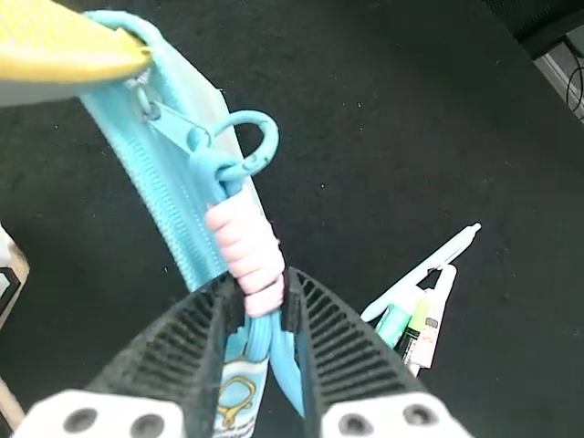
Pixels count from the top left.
For this image, determine the depth of the stationery seen at [417, 296].
1: 67 cm 2: 32 cm 3: 47 cm 4: 22 cm
2

If I'm looking through this camera, how far away is the pink ribbed charm seen at [241, 242]?
1: 6 cm 2: 12 cm
2

From where this photo was taken, how far away is the surface at [439, 128]?
1: 11 cm 2: 21 cm 3: 38 cm
3

What's the camera depth reading for the surface at [361, 261]?
1: 34 cm 2: 59 cm
1

Work out how far the pink ribbed charm seen at [241, 242] is from the stationery seen at [417, 296].
1: 42 cm 2: 73 cm 3: 24 cm 4: 127 cm
3

is the surface at [338, 253] more distant from the lens than the surface at [96, 318]
1: Yes 2: No
1

I'd like to know the distance between the surface at [338, 253] and the surface at [449, 250].
1: 7 cm 2: 10 cm
2

